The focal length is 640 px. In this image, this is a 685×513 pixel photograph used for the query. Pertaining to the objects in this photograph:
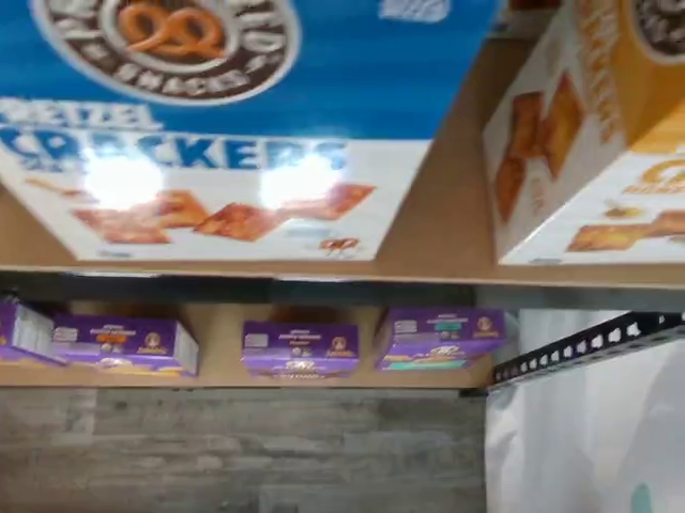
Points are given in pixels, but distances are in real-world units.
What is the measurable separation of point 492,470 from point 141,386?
535 mm

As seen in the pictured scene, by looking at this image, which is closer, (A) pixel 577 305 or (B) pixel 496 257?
(B) pixel 496 257

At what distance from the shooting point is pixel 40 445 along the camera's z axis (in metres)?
0.966

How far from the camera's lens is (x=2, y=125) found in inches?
7.24

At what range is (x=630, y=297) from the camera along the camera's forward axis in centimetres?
36.5

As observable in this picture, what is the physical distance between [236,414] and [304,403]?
10.6 cm

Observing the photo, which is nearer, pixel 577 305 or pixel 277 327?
pixel 577 305

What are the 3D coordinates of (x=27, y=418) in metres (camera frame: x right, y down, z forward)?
(-0.486, 0.225, 0.975)

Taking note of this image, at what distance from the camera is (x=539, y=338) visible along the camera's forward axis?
0.996 meters

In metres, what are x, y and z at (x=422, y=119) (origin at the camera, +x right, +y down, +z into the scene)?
(0.020, -0.042, 0.181)

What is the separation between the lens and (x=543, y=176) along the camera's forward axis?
0.263m

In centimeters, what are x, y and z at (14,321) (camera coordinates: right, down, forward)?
(-38.7, 6.1, 74.5)

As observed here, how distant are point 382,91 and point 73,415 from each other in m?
0.958

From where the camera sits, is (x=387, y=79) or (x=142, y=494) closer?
(x=387, y=79)

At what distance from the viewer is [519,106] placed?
286 millimetres

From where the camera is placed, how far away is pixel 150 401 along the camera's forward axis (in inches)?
39.18

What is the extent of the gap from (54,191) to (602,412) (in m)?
0.861

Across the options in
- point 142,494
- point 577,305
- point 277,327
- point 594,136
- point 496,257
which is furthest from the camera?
point 142,494

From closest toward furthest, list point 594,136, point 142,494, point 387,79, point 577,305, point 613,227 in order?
point 387,79 < point 594,136 < point 613,227 < point 577,305 < point 142,494

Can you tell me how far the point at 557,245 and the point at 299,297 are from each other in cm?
14.4

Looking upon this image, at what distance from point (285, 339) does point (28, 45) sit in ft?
2.046

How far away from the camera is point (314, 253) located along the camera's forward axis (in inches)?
12.01

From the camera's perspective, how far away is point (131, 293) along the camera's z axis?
0.357 metres
